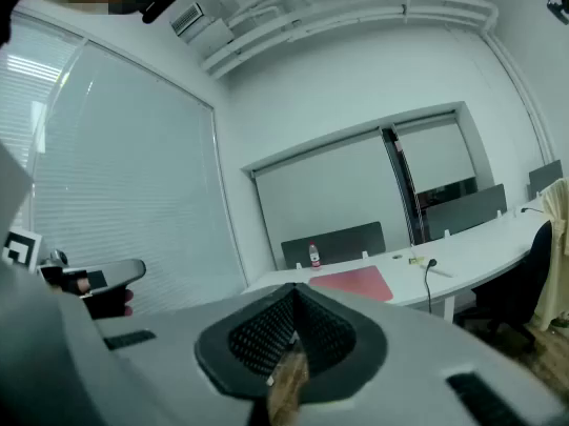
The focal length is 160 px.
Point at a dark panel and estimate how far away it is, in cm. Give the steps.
Position in the image: (336, 241)
Opposite edges: (284, 258), (383, 236)
Apparent size = √((383 - 284)² + (258 - 236)²) = 101 px
True size ≈ 82.8 cm
Distance from the camera = focal length · true size / apparent size = 160 · 82.8 / 101 = 131.2 cm
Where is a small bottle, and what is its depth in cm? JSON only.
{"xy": [313, 251], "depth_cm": 117.0}
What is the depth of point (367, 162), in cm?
128.8
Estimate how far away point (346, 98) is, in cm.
119.2
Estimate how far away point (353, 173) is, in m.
1.329
